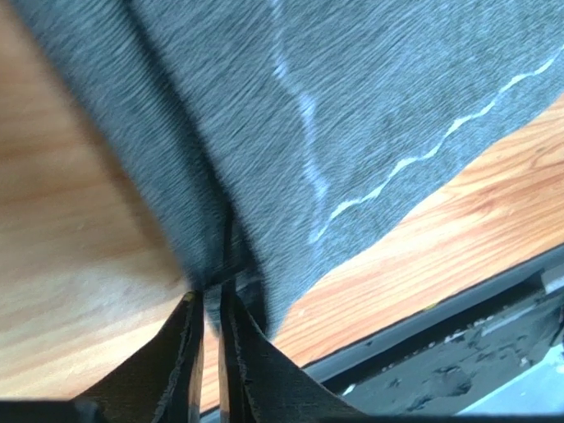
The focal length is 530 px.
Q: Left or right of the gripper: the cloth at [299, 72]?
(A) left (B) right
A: B
